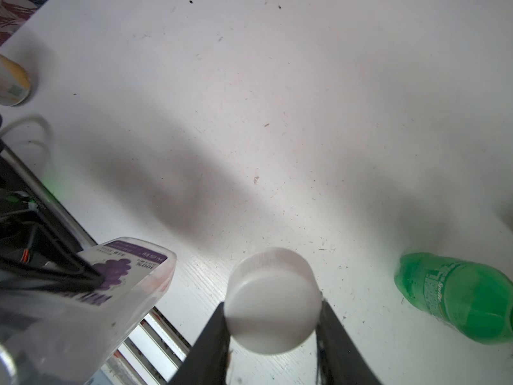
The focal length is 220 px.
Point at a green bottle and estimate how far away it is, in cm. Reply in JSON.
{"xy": [464, 292], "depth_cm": 18.9}
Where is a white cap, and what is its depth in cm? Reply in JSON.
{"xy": [273, 295], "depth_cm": 7.9}
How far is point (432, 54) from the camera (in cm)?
33.7
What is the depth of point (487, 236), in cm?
29.6
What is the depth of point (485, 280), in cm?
18.4
